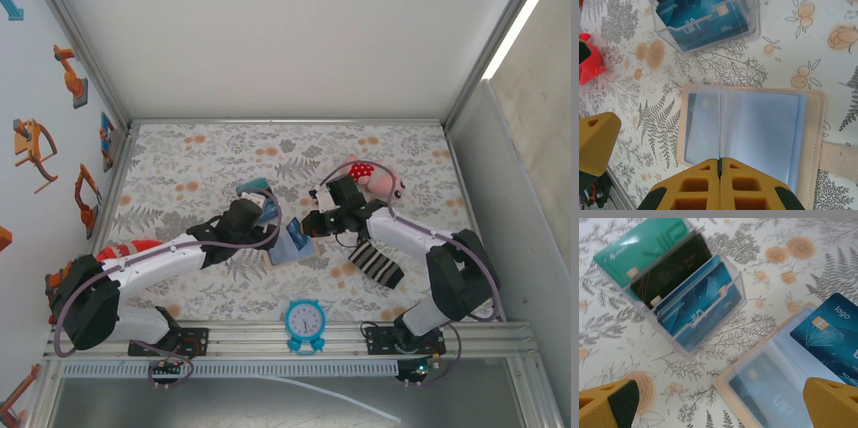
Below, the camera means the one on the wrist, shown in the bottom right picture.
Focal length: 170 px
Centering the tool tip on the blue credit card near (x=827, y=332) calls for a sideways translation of 9.1 cm right.
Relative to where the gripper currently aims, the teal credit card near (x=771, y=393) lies 5.6 cm right and 7.5 cm down.
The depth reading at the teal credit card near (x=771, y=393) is 18.4 cm.
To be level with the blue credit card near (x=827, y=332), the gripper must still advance 5.7 cm.
